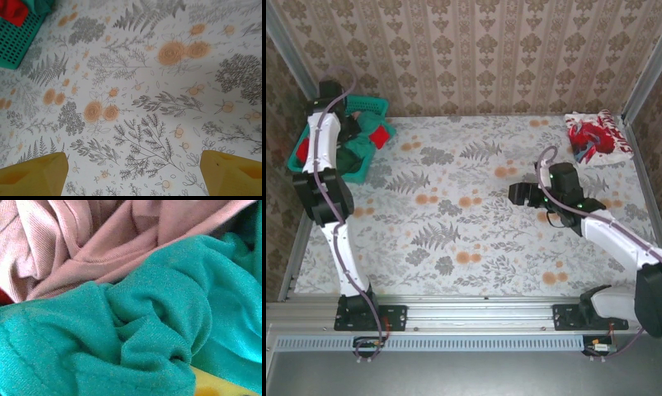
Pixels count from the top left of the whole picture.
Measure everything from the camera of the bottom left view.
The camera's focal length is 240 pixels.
[INFO] distance from camera to the teal-green t-shirt seen at (132, 345): 6.8 centimetres.
[INFO] measured depth of the salmon-pink t-shirt seen at (101, 205): 12.5 centimetres.
[INFO] the surface at (51, 210) or the surface at (126, 361) farther away: The surface at (51, 210).
[INFO] camera depth of the surface at (226, 223): 10.6 centimetres.
[INFO] nearer of the surface at (15, 315) and the surface at (204, 272): The surface at (15, 315).
[INFO] the surface at (33, 292) depth (from camera): 10.8 centimetres.
[INFO] d(the teal-green t-shirt seen at (132, 345), the salmon-pink t-shirt seen at (101, 205)): 8.7 centimetres.
[INFO] the surface at (12, 369) z distance from camera: 6.2 centimetres.
